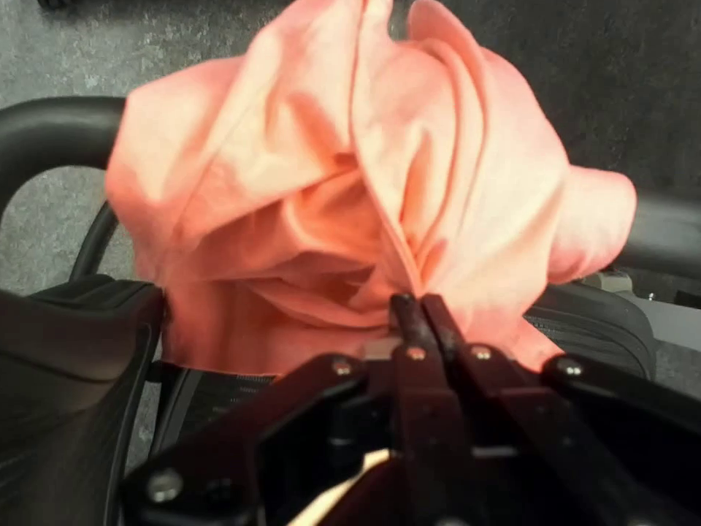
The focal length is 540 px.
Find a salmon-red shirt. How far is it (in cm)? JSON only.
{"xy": [282, 183], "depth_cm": 16.4}
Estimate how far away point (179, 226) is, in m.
0.176
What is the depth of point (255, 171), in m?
0.164
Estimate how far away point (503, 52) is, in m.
0.877
